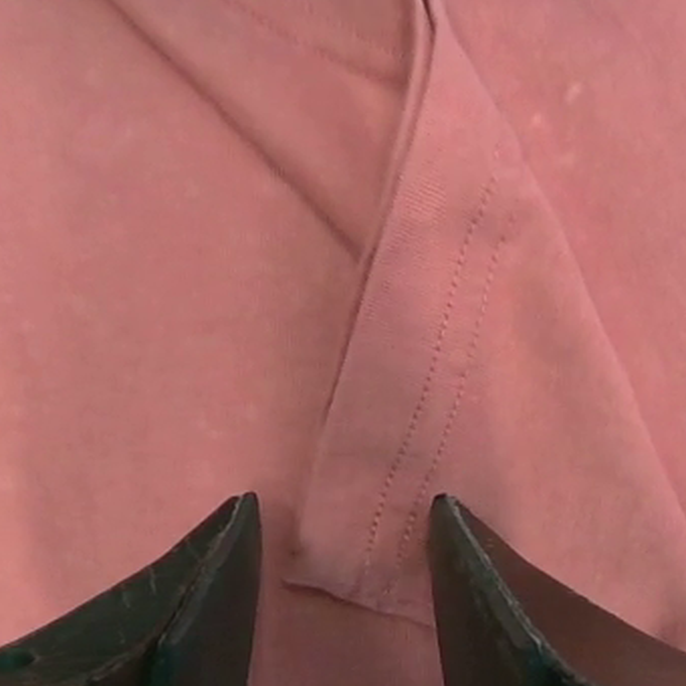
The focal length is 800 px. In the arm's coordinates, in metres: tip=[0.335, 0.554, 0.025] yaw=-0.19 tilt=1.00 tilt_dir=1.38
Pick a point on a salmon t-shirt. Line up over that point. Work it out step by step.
Salmon t-shirt: at (97, 229)
Spot straight below the gripper: (342, 517)
Gap right in the picture ≈ -0.049 m
Gap up in the picture ≈ 0.058 m
Picture right, in the arm's axes = (cos(yaw), sin(yaw)) = (cos(-0.19), sin(-0.19)) = (0.982, -0.189)
Picture up, in the arm's axes = (-sin(yaw), cos(yaw)) = (0.189, 0.982)
Move = gap right × picture right + gap up × picture up = -0.049 × (0.982, -0.189) + 0.058 × (0.189, 0.982) = (-0.037, 0.066) m
Goal = tip + move = (0.335, 0.554) + (-0.037, 0.066) = (0.298, 0.620) m
Length of the move = √((-0.037)² + 0.066²) = 0.076 m
Lined up to begin with (within 0.02 m)? 0.076 ≥ 0.02, so no
